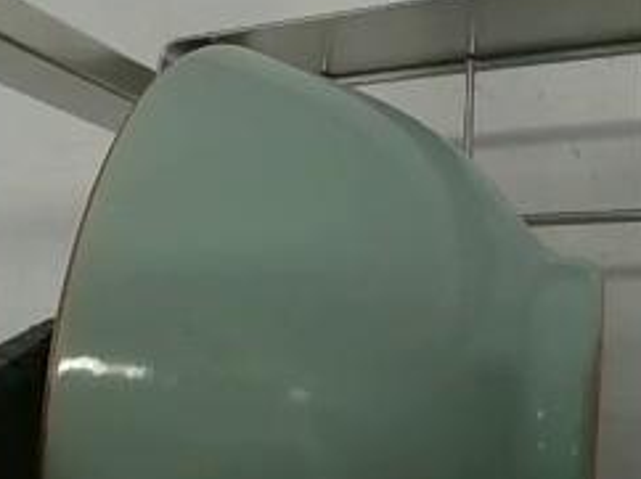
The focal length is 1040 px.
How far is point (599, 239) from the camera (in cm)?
25.4
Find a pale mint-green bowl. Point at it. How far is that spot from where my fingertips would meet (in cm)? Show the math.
Where the fingertips would meet: pixel (374, 349), depth ≈ 14.9 cm
Pale mint-green bowl: pixel (313, 435), depth ≈ 12.1 cm
Forward = object depth - fingertip depth = 12.1 - 14.9 = -2.8 cm
Right of the fingertips ≈ -0.6 cm
Down from the fingertips ≈ 0.7 cm
Straight-line distance = √(forward² + right² + down²) = √((-2.8)² + (-0.6)² + 0.7²) = 2.9 cm
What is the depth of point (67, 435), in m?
0.114
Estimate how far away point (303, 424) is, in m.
0.121
